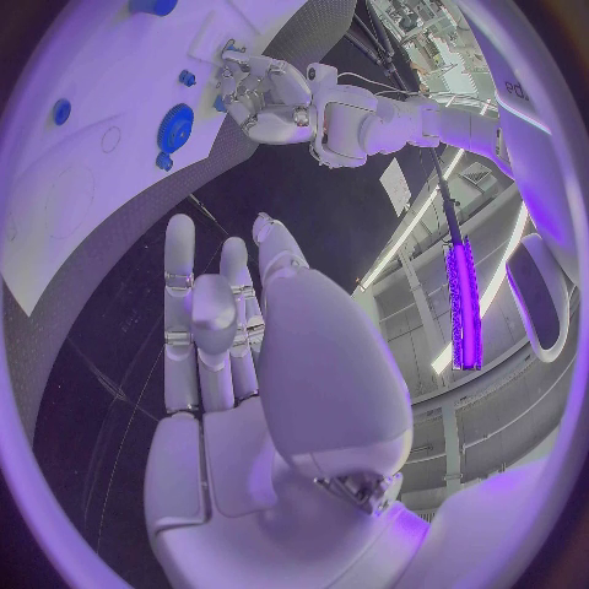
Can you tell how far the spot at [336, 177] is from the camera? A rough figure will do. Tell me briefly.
Looks like 39 inches.
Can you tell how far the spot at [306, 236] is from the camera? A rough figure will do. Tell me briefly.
Looks like 45 inches.
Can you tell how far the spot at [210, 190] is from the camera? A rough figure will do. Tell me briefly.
Looks like 36 inches.
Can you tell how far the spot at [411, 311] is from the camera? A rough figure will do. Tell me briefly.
Looks like 96 inches.
